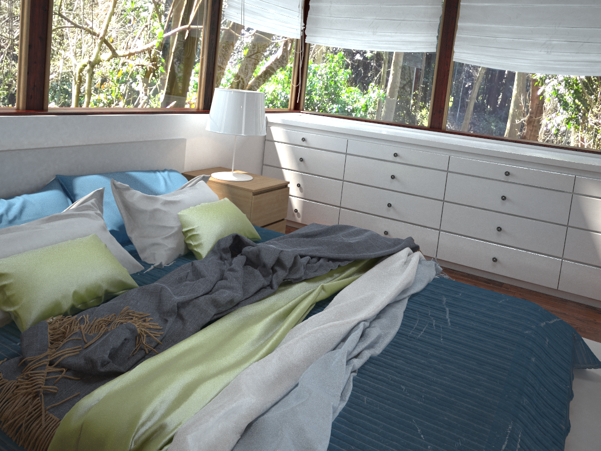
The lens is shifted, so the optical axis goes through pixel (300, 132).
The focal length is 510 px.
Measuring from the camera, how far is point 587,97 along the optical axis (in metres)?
3.76

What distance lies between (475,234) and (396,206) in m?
0.57

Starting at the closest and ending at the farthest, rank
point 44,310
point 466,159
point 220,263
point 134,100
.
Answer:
1. point 44,310
2. point 220,263
3. point 134,100
4. point 466,159

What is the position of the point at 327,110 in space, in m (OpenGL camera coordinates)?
(0.25, 0.20, -4.81)

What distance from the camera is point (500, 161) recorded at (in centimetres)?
341

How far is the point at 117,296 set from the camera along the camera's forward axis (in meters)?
1.80

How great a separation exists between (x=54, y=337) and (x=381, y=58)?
3.55 metres

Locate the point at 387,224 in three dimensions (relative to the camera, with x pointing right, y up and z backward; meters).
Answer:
(0.65, -0.68, -3.80)

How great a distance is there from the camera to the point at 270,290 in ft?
6.46

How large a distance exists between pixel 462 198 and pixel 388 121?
1182 millimetres

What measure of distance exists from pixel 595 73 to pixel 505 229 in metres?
1.33

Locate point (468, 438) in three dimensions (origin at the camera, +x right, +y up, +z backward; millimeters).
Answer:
(452, -823, -1376)

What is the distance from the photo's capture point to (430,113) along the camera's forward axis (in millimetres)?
4313

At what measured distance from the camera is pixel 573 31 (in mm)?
3719

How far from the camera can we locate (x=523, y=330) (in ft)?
6.78

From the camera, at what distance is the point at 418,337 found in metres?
1.91

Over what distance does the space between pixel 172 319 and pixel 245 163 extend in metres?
2.47

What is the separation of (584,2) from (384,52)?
1564mm

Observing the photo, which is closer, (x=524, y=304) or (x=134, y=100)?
(x=524, y=304)

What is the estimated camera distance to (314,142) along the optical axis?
4.08 metres

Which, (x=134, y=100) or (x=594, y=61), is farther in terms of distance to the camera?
(x=594, y=61)

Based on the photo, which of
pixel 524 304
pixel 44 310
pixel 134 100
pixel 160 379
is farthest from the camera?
pixel 134 100

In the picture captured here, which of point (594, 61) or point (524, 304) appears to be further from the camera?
point (594, 61)
